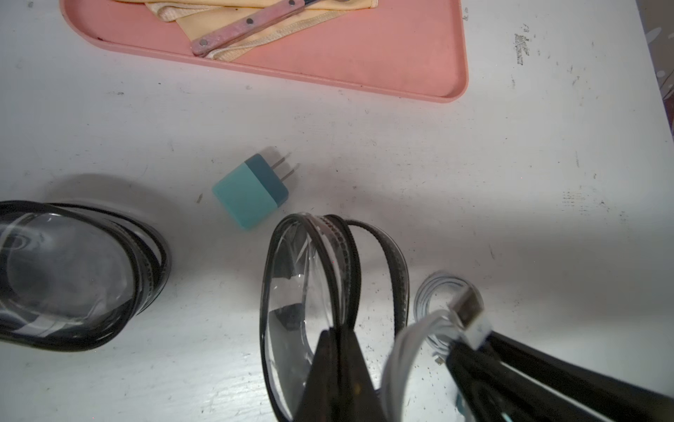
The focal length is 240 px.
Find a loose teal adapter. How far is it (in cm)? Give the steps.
Location: (249, 192)
Opposite edges: (240, 164), (275, 208)
Size in pixels = √((275 − 240)² + (208 − 164)²) = 56 px
Real size ≈ 4.2 cm
Distance = focal length × real size / size in pixels = 240 × 4.2 / 56 = 18.0 cm
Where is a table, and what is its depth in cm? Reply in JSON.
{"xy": [510, 183], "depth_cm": 28.0}
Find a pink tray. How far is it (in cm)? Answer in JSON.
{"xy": [419, 55], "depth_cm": 27.4}
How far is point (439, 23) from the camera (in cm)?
28.8
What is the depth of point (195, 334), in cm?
18.2
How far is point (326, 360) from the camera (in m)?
0.076
